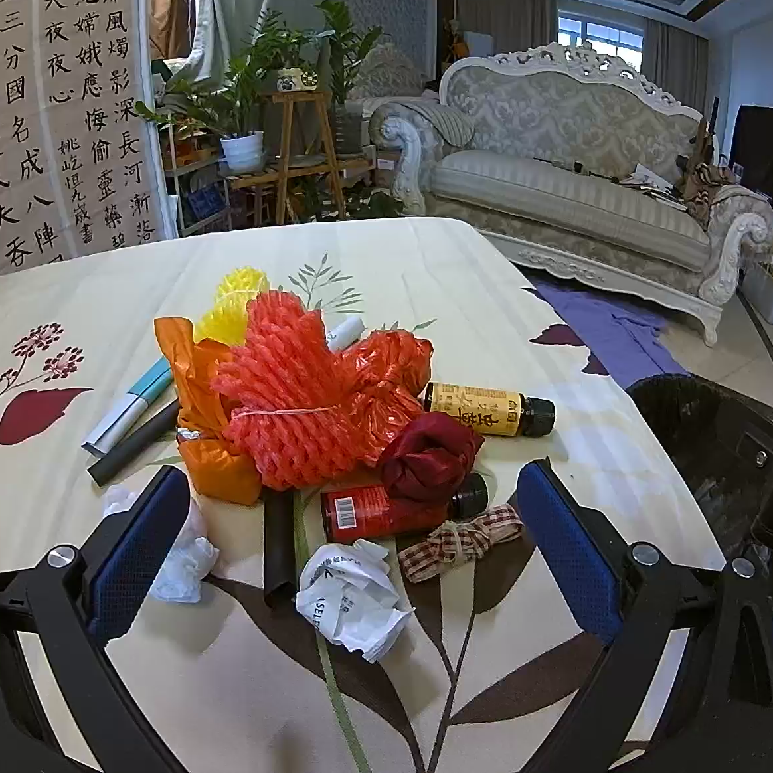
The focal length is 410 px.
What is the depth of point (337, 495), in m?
0.160
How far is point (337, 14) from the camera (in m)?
1.038
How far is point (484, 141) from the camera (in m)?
1.937
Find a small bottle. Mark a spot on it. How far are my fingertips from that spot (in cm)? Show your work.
Where the fingertips would meet: pixel (351, 463), depth ≈ 13.1 cm
Small bottle: pixel (492, 412), depth ≈ 20.1 cm
Ahead = object depth - fingertip depth = 20.1 - 13.1 = 7.0 cm
Right of the fingertips ≈ 7.2 cm
Down from the fingertips ≈ -0.6 cm
Total distance = √(ahead² + right² + down²) = √(7.0² + 7.2² + (-0.6)²) = 10.1 cm
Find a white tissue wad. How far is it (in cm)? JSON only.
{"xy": [348, 598], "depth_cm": 13.2}
